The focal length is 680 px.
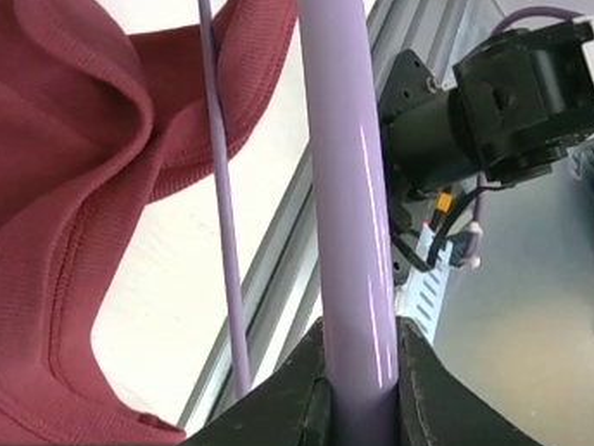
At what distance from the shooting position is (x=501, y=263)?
1.881ft

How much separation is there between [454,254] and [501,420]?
44.4 centimetres

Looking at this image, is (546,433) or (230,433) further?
(546,433)

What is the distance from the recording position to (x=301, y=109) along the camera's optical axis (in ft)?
1.452

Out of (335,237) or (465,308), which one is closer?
(335,237)

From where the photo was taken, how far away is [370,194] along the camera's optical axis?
0.343 feet

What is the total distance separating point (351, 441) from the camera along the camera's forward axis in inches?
3.87

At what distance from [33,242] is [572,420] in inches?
20.54

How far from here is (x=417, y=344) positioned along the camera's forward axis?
0.122 meters

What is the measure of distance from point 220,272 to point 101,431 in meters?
0.113

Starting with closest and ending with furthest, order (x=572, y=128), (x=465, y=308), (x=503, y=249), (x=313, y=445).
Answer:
(x=313, y=445) → (x=572, y=128) → (x=465, y=308) → (x=503, y=249)

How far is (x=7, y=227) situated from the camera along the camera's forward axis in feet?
0.784

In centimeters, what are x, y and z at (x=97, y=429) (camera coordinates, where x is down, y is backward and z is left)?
(8.0, -26.4, 7.6)

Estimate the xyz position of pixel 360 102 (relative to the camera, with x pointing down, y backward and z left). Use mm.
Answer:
(-19, -108, -10)

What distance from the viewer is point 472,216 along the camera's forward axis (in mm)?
556

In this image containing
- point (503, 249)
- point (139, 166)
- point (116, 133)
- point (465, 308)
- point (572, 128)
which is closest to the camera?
point (139, 166)

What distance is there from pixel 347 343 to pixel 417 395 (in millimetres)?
13

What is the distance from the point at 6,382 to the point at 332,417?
0.177m

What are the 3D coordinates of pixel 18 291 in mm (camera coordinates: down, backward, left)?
(23, -235, 93)

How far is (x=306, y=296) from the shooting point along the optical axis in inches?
15.65

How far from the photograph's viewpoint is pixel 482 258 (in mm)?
551

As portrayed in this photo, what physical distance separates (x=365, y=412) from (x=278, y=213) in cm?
30.9
